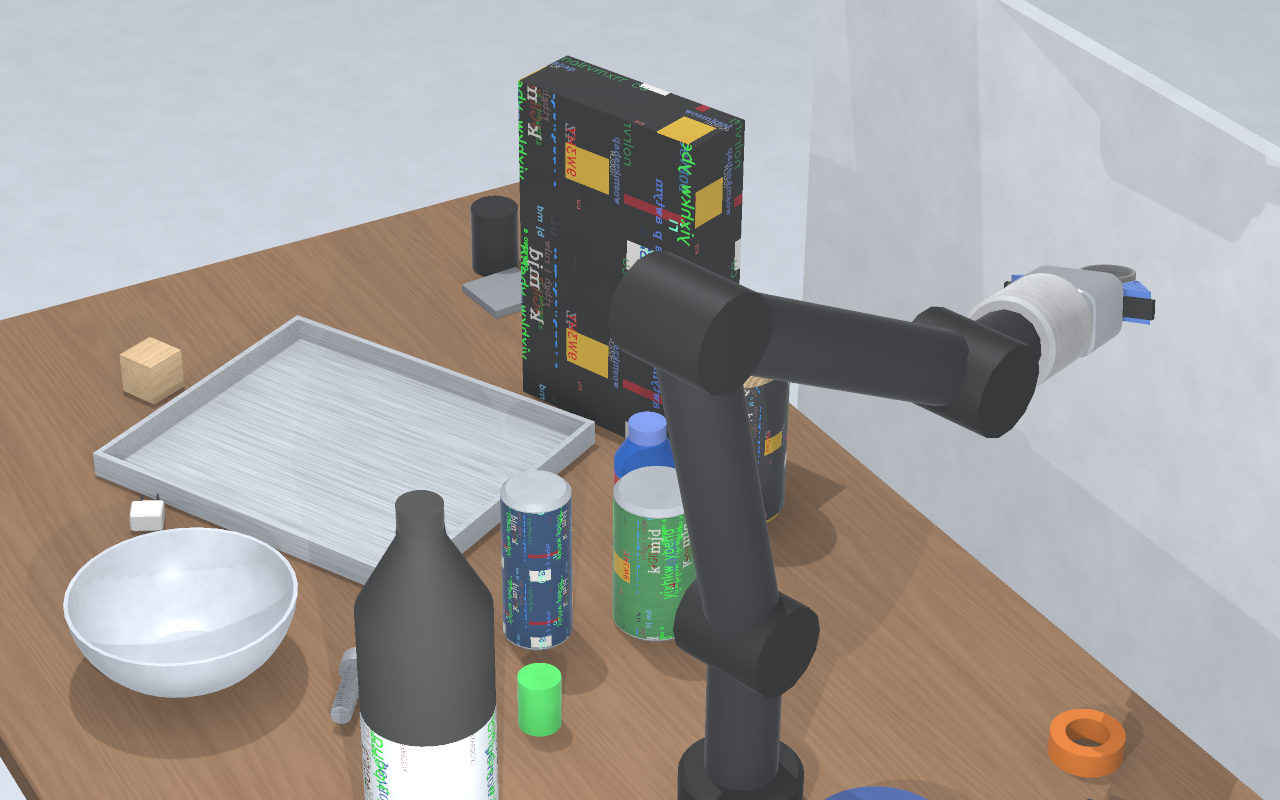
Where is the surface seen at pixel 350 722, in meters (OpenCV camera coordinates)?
(-0.211, 0.235, 1.955)

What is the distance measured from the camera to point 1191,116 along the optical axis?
2308mm

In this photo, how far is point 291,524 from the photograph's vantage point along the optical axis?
216.0 cm

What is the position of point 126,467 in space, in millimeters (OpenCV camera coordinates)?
(-420, 55, 2195)

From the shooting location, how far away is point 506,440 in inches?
89.24

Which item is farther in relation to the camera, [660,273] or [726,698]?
[726,698]

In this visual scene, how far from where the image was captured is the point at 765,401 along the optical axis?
2096 mm

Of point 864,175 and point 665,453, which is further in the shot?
point 864,175

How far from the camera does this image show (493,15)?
468.0 centimetres

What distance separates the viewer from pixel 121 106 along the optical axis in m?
4.366

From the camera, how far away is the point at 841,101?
9.141ft

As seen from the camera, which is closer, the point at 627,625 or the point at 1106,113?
the point at 627,625

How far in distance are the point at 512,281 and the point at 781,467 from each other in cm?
43.8

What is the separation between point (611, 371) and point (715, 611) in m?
0.524

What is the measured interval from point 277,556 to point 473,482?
9.45 inches

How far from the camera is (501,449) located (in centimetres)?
225.5

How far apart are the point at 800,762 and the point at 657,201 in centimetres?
49.6
